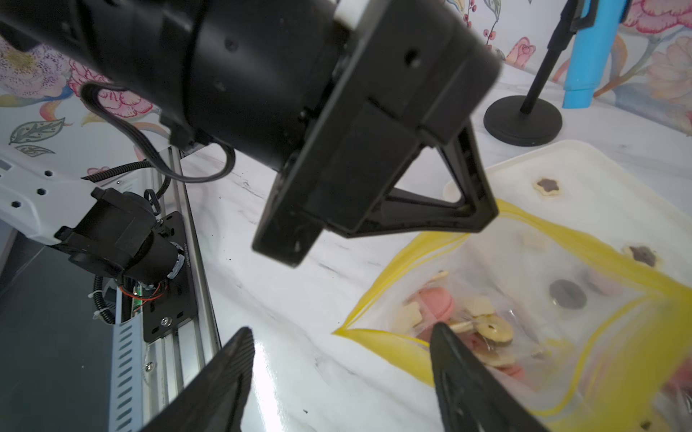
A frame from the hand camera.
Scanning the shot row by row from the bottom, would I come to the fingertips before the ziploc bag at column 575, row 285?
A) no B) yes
B
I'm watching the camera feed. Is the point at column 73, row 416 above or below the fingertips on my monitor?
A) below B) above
A
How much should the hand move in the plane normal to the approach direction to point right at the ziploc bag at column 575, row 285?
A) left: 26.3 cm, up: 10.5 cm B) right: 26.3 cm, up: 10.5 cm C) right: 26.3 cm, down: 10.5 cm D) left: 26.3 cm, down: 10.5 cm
C
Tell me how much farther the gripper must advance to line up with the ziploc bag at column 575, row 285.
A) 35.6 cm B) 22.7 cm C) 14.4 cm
C
